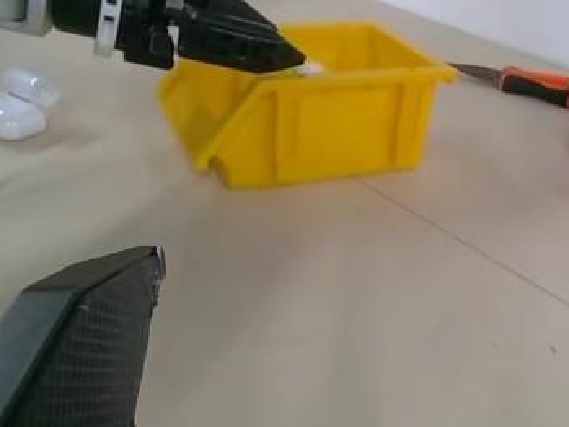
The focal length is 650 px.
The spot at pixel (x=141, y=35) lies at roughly 15 inches from the camera.
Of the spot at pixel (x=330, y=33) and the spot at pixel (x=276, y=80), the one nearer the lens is the spot at pixel (x=276, y=80).
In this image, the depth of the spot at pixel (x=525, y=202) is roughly 18 inches.
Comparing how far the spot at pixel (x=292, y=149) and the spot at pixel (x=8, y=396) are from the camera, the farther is the spot at pixel (x=292, y=149).
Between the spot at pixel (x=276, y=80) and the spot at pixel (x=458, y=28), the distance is 21 inches.
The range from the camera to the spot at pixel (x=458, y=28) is 34 inches.
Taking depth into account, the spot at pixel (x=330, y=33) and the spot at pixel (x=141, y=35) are 8 inches apart.
